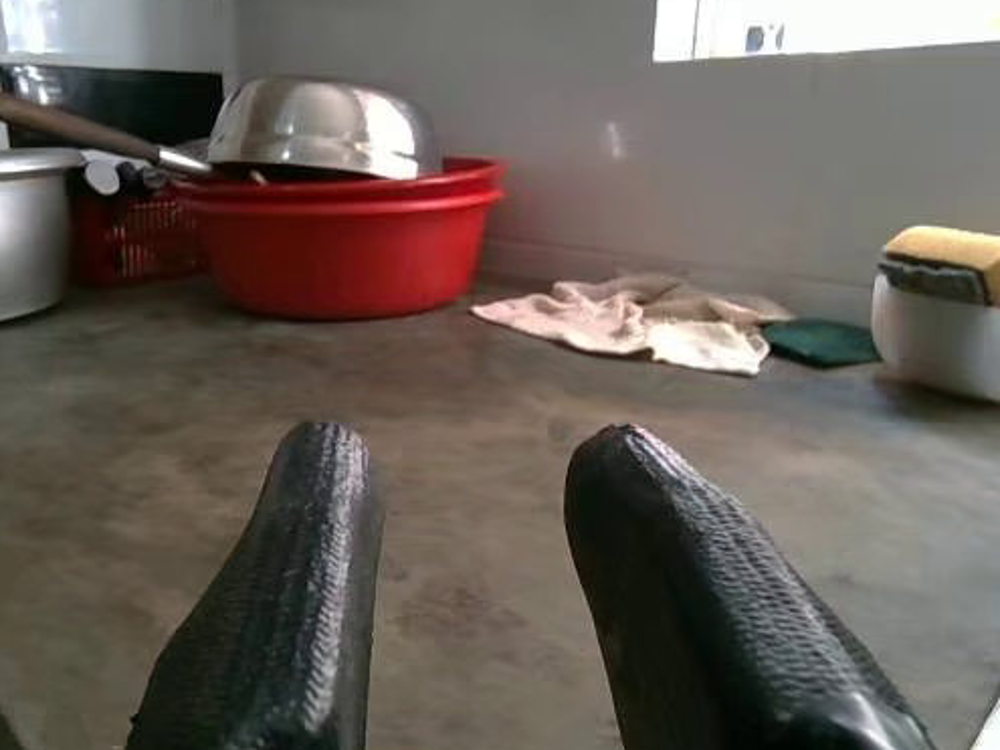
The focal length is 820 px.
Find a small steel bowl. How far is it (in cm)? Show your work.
Position in the image: (328, 126)
Edge pixels: (219, 117), (434, 136)
Size in pixels = √((434 − 219)² + (136 − 117)²) = 216 px
Physical size ≈ 17.2 cm
Depth = focal length × physical size / size in pixels = 820 × 17.2 / 216 = 65.3 cm
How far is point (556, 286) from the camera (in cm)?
69.3
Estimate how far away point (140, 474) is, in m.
0.363
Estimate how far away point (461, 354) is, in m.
0.550
